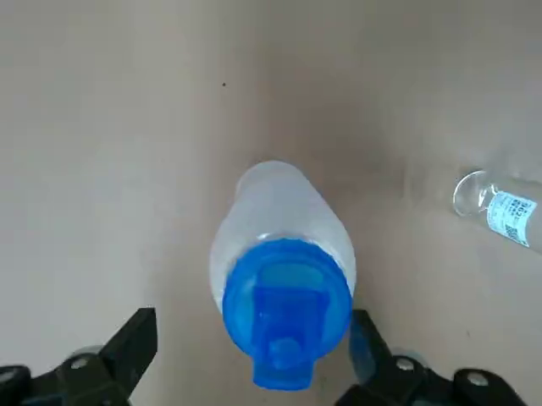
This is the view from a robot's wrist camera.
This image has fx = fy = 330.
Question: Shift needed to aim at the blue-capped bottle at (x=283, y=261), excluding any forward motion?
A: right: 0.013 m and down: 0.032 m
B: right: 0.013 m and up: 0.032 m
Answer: B: right: 0.013 m and up: 0.032 m

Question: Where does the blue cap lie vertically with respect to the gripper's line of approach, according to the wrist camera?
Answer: up: 0.018 m

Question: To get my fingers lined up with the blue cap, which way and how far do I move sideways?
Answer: right: 0.014 m

